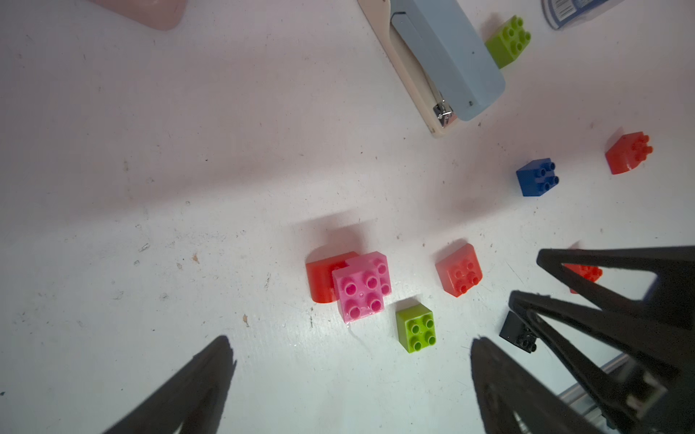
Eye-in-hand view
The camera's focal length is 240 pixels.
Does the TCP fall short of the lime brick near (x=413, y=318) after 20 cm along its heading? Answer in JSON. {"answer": false}
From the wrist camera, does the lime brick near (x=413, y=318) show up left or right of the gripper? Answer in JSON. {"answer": "right"}
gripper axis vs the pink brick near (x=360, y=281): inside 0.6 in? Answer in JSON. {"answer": false}
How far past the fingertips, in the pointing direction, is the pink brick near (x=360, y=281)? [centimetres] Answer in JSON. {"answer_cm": 7.3}
